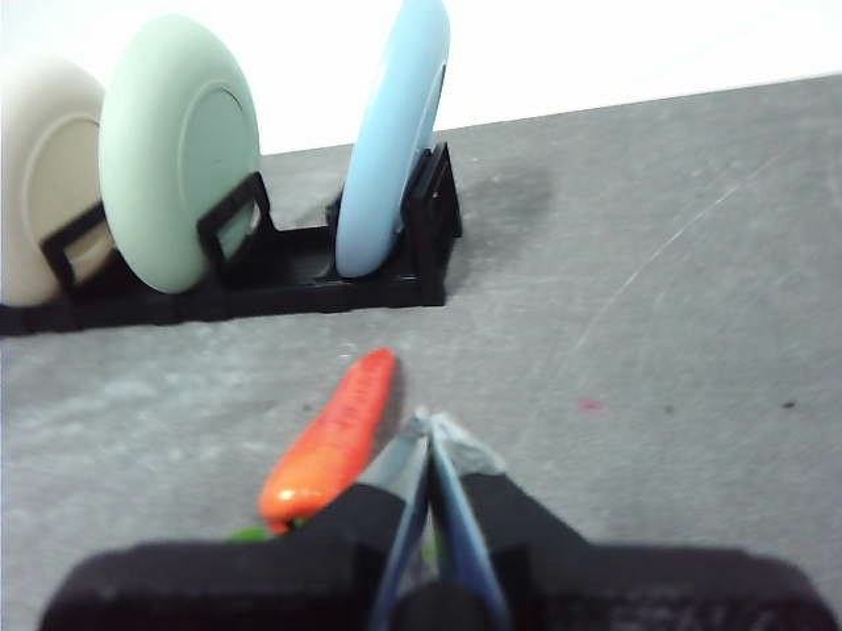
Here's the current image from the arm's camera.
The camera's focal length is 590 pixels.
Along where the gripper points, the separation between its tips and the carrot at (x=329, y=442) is 0.117 meters.
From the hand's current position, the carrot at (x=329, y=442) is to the left.
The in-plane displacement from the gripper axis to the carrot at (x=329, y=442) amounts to 0.046 meters to the left and 0.081 meters down.
